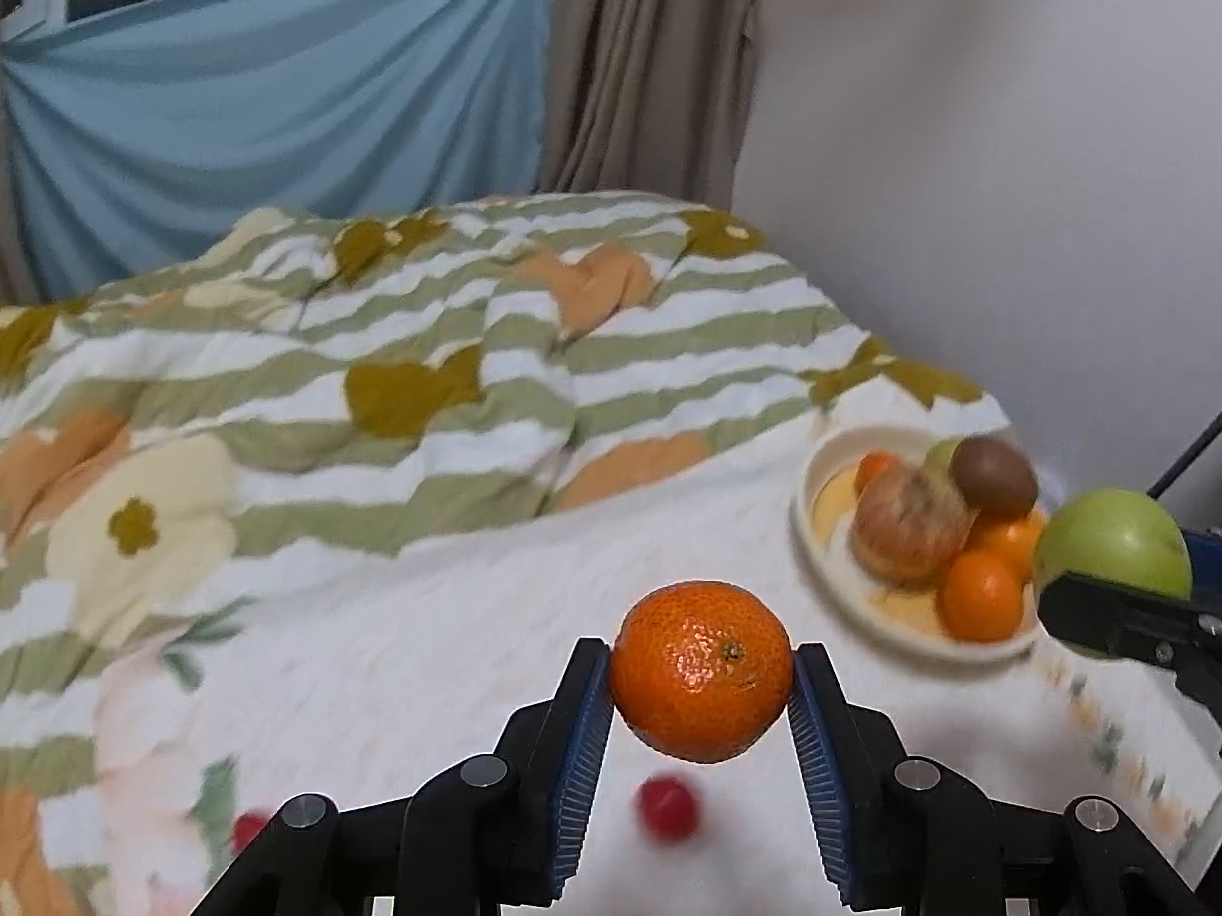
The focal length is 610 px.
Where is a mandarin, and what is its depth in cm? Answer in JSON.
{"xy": [700, 670], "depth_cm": 10.3}
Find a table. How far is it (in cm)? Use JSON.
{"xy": [407, 670], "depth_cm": 28.8}
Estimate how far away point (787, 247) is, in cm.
127.9
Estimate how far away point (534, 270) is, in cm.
84.7
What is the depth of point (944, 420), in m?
0.677
